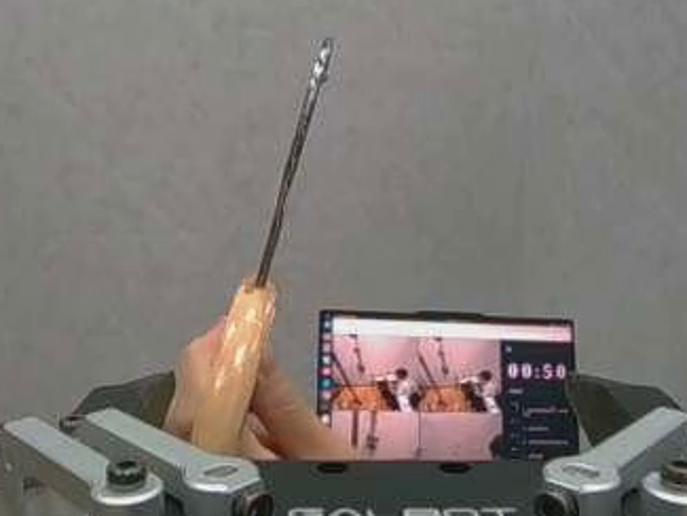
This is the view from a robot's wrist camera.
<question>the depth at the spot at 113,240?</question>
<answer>1.18 m</answer>
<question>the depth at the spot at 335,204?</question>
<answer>1.21 m</answer>
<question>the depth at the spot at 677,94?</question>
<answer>1.24 m</answer>
